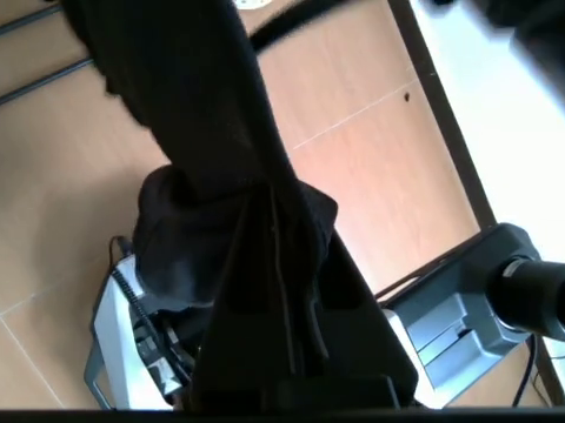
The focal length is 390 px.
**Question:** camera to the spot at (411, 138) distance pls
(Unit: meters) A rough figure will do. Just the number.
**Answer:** 1.56

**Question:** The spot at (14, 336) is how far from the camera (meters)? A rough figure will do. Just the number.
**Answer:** 1.05

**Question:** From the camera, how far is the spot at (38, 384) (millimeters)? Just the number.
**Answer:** 1071

